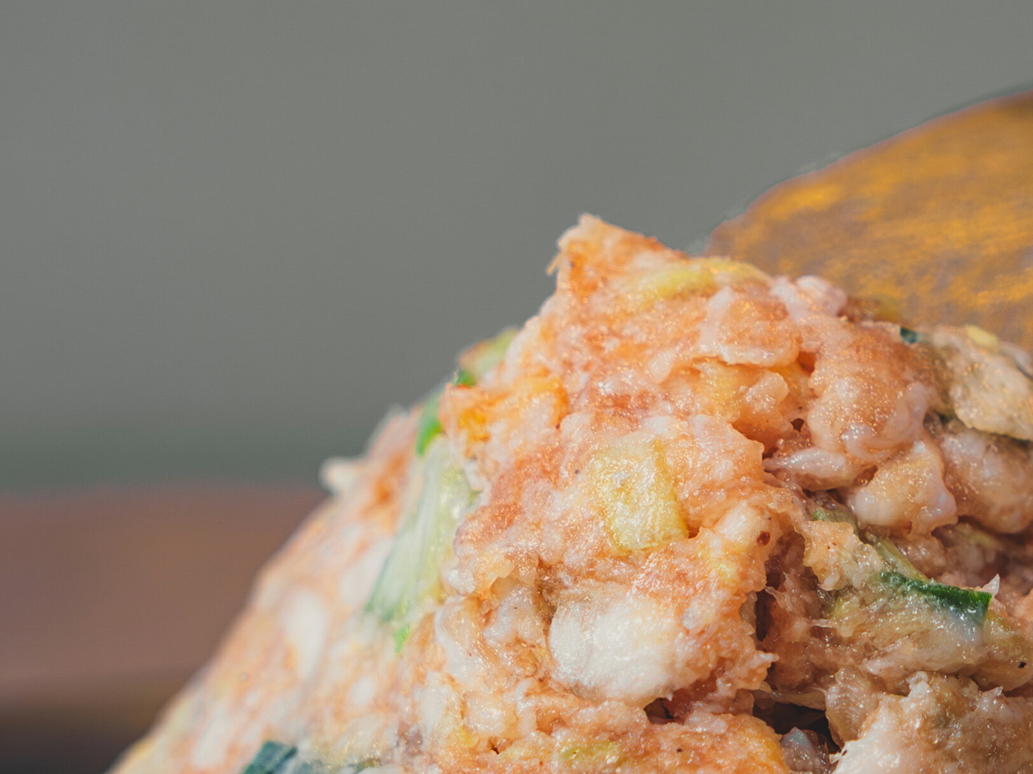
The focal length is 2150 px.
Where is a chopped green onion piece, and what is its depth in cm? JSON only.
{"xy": [423, 541], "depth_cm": 14.5}
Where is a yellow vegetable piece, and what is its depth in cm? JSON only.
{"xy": [687, 279], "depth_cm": 14.5}
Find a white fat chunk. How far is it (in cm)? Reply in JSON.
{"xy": [617, 647], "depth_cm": 13.4}
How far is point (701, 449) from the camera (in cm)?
13.6
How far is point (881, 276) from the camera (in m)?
0.163
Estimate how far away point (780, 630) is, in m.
0.136
